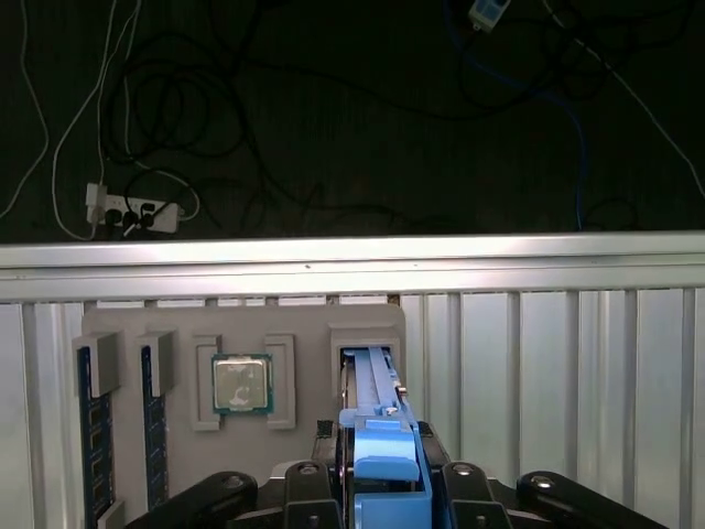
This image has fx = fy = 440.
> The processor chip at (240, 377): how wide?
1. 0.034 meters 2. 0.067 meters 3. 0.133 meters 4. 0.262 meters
1
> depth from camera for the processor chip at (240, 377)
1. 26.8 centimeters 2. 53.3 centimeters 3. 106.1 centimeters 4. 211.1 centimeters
1
